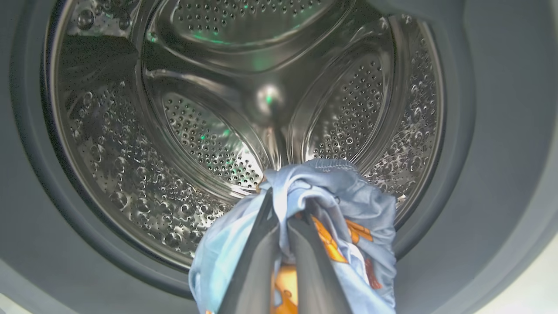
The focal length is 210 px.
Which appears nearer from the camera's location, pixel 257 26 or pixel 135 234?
pixel 135 234

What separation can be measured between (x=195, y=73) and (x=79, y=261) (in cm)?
35.4

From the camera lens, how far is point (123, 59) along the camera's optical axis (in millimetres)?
314

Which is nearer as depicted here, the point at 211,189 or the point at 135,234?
the point at 135,234

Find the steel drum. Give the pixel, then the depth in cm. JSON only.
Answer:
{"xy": [261, 96], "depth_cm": 41.3}

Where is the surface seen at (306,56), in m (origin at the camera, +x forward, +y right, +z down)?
(0.378, 0.050, -0.195)

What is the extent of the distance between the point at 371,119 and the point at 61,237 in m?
0.480

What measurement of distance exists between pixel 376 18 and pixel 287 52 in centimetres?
16.0

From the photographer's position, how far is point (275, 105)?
1.376 feet

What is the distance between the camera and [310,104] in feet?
1.375

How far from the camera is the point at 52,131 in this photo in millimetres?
150

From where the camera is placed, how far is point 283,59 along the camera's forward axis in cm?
38.1

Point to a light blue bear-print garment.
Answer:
(353, 209)

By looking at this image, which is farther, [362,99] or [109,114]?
[362,99]

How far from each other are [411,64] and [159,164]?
506 millimetres

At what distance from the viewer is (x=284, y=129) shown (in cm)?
44.2

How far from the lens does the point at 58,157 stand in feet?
0.512

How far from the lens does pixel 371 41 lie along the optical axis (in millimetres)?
371

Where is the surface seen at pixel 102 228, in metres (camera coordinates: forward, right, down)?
(0.188, -0.160, 0.057)
